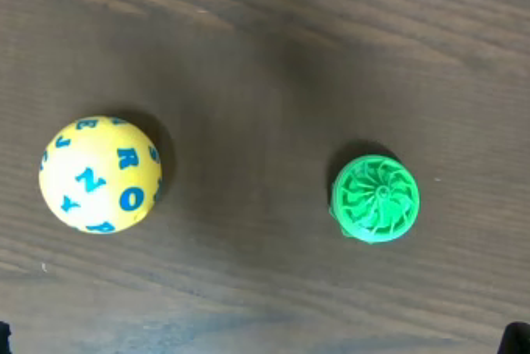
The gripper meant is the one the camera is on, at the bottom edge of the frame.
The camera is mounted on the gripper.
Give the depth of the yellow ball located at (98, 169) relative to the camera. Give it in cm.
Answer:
25.7 cm
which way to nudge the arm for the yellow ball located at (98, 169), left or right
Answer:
left
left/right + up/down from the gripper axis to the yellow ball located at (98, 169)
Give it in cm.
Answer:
7.4 cm to the left, 4.0 cm down
